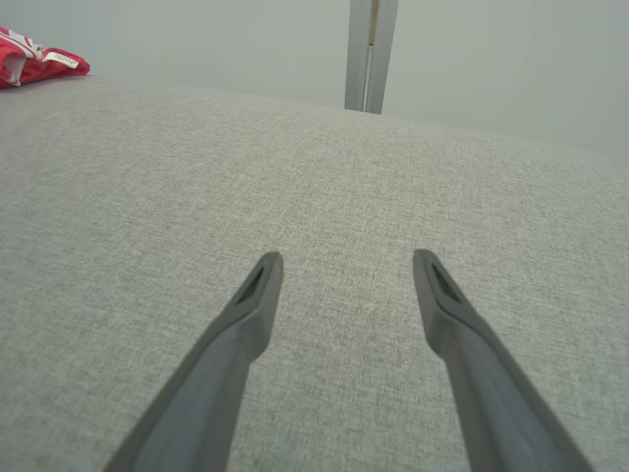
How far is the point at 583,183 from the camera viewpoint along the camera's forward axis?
23.1 cm

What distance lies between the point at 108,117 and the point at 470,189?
300mm

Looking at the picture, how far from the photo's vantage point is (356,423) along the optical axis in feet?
0.369

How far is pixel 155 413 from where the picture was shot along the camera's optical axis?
2.32 inches

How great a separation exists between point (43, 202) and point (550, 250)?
0.965 feet

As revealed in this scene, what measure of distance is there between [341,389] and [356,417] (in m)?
0.011

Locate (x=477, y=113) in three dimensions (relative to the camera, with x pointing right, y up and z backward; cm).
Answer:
(29.3, 22.1, -56.0)

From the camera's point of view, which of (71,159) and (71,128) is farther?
(71,128)

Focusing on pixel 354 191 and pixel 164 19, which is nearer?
pixel 354 191

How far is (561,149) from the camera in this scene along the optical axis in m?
0.279

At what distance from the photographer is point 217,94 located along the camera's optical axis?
0.353m

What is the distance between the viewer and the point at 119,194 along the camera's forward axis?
0.202m

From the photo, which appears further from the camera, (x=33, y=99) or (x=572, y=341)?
(x=33, y=99)

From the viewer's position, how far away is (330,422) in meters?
0.113

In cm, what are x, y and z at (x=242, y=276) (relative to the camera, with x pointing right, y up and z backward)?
(-3.4, -2.0, -15.7)

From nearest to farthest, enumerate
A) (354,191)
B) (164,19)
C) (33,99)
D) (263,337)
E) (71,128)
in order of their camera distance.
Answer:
(263,337) → (354,191) → (71,128) → (33,99) → (164,19)

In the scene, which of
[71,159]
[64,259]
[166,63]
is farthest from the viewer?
[166,63]

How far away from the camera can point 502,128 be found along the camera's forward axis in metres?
0.559

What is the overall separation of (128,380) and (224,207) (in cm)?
10.0

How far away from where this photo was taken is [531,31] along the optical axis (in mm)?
459

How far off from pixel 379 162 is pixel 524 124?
18.44 inches

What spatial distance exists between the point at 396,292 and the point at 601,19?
1.885 ft

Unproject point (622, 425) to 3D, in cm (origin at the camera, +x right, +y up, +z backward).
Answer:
(11.5, -7.1, -10.9)
